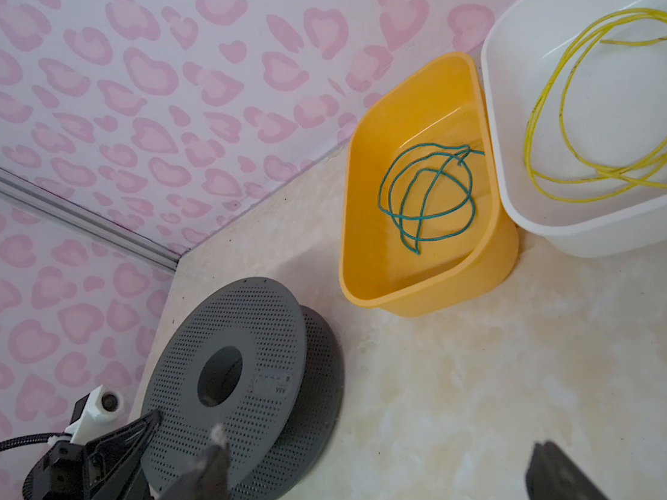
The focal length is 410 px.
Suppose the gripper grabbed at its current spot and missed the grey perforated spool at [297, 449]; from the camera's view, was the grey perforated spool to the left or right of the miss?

Left.

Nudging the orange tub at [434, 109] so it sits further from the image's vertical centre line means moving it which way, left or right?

Right.

